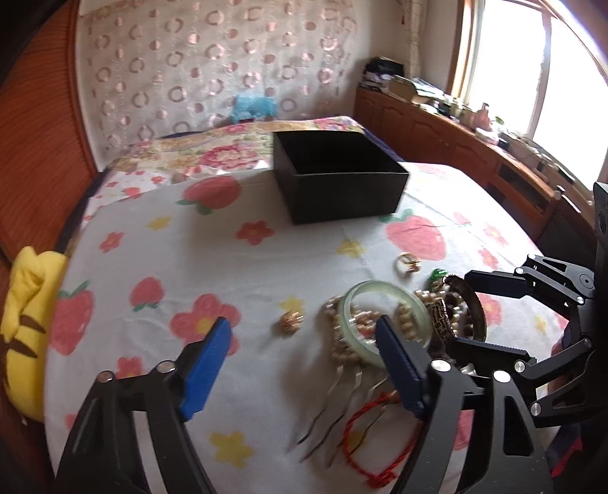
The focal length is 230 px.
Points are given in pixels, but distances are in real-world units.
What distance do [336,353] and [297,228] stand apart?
0.427 ft

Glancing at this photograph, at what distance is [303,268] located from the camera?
198mm

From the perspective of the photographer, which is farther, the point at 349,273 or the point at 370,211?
the point at 370,211

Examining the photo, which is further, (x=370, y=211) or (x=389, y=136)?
(x=389, y=136)

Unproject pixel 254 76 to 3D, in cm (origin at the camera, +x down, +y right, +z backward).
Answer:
(-150.0, -41.0, -146.7)

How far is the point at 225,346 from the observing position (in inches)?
4.09

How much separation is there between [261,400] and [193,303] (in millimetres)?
90

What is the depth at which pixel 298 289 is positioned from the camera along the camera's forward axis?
183mm

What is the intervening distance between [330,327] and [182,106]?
6.716 feet

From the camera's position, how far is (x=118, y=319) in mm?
146

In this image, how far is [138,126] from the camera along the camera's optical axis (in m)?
1.350

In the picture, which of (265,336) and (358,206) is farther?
(358,206)

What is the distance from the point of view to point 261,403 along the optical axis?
0.123 metres

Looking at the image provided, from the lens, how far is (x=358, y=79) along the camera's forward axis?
1.694 m

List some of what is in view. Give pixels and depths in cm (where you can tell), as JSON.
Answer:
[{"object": "open black box", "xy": [338, 179], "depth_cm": 20.1}, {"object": "yellow plush", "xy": [27, 315]}, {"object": "pale jade bangle", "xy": [384, 289]}, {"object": "small gold charm", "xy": [291, 323], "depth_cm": 15.8}]

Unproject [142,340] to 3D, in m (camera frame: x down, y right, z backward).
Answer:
(0.062, -0.123, -0.139)

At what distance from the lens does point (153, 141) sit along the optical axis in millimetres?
997

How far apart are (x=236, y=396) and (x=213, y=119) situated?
2079 mm
